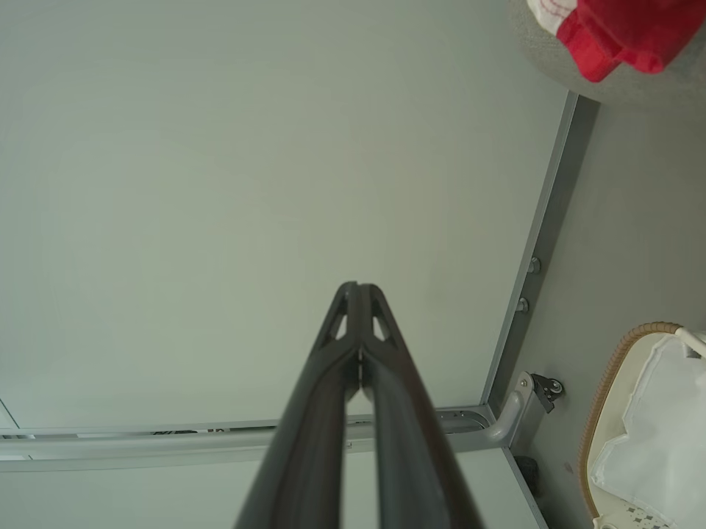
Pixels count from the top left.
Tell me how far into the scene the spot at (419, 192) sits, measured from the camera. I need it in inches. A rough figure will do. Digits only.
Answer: 25
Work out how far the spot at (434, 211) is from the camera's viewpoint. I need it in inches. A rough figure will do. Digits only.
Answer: 26
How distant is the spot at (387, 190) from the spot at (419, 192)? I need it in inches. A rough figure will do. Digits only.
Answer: 2
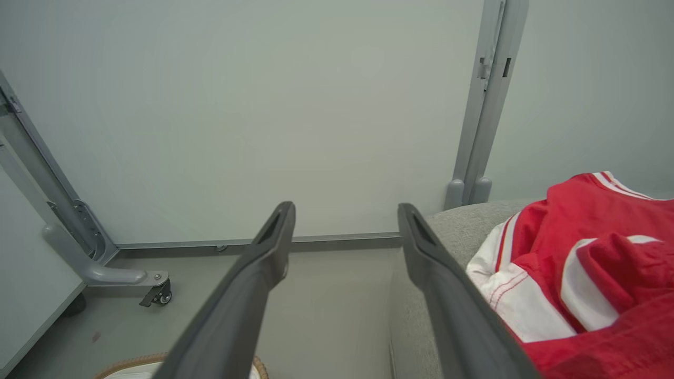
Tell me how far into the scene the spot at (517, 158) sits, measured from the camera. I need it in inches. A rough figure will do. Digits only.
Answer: 23
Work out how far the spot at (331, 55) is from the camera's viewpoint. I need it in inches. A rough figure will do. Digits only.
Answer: 19
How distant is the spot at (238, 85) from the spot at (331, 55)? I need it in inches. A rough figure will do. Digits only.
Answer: 7
